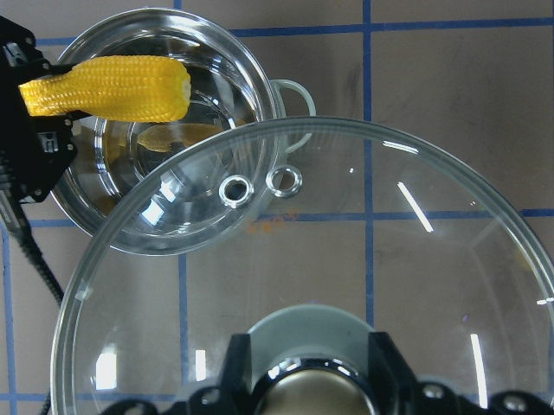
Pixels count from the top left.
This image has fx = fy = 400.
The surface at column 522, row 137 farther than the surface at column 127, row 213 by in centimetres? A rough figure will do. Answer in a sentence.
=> Subtracting the depth of the surface at column 127, row 213 from that of the surface at column 522, row 137 gives 28 centimetres.
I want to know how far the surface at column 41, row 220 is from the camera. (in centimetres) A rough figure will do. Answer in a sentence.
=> The distance between the camera and the surface at column 41, row 220 comes out to 53 centimetres.
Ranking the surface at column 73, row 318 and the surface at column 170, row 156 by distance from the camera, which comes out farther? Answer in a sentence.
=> Between the surface at column 73, row 318 and the surface at column 170, row 156, the object deeper in the scene is the surface at column 170, row 156.
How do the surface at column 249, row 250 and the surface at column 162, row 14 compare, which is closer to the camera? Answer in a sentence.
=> In this photo, of the surface at column 249, row 250 and the surface at column 162, row 14, the one closer to the camera is the surface at column 162, row 14.
